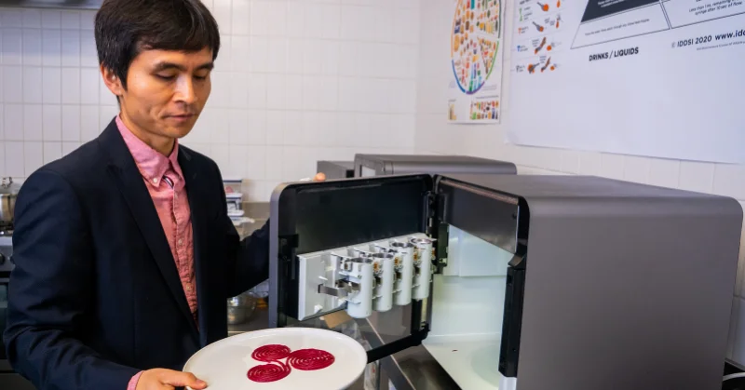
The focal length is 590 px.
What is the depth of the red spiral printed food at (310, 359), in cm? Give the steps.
Opposite edges: (286, 361), (335, 359)
Physical span ≈ 6.8 cm
Span in the image = √((335 - 286)² + (361 - 359)²) = 49 px
Depth = focal length · physical span / span in the image = 590 · 6.8 / 49 = 81.9 cm
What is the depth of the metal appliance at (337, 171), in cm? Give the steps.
Opposite edges: (316, 169), (354, 170)
Physical span ≈ 14.3 cm
Span in the image = √((354 - 316)² + (170 - 169)²) = 38 px
Depth = focal length · physical span / span in the image = 590 · 14.3 / 38 = 222.0 cm
